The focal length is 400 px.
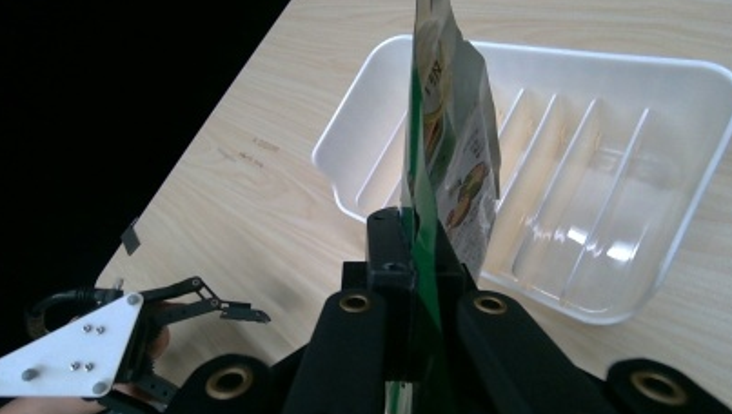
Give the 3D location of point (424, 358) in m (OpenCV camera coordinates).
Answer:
(0.011, 0.030, 0.077)

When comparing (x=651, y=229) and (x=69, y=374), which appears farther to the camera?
(x=651, y=229)

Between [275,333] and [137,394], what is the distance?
0.12m

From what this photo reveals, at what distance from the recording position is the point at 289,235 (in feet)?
1.34

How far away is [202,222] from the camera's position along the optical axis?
478 mm

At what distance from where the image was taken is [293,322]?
365mm

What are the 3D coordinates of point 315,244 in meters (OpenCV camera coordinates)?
(-0.050, 0.037, 0.388)

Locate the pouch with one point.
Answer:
[447, 155]

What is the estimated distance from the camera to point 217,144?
0.53 m

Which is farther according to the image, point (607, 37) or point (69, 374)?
point (607, 37)

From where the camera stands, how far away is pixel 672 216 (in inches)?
10.28

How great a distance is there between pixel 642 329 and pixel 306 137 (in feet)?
1.16

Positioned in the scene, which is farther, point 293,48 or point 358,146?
point 293,48

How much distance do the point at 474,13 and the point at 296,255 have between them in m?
0.31

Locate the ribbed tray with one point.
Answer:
[556, 173]

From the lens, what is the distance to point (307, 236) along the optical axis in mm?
396

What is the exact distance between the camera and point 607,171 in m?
0.29

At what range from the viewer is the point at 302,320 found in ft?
1.18

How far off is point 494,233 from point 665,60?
151mm
